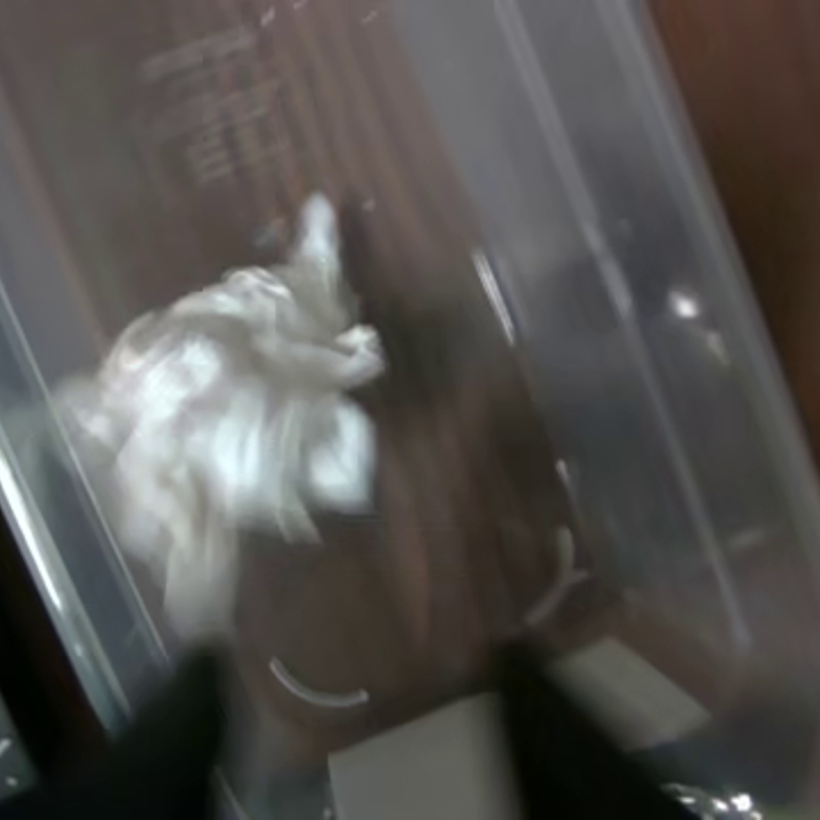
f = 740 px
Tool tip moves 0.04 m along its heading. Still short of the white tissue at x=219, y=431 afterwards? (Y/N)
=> Y
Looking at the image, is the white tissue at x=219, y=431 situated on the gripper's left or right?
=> left
